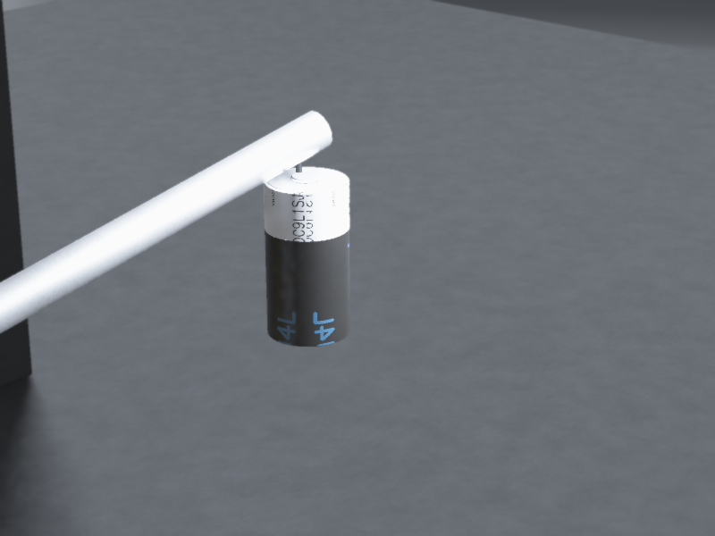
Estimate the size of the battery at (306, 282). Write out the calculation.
Real size ≈ 5.4 cm
Edges: (306, 168), (307, 346)
Size in the image = sqrt((307 - 306)^2 + (346 - 168)^2) = 178 px
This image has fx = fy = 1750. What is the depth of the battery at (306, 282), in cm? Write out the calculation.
Distance from the camera = focal length * real size / size in the image = 1750 * 5.4 / 178 = 53.1 cm
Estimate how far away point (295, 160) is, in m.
0.526
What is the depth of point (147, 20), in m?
5.951
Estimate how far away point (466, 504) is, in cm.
272.8
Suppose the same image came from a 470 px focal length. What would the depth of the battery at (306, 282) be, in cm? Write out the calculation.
Distance from the camera = focal length * real size / size in the image = 470 * 5.4 / 178 = 14.3 cm
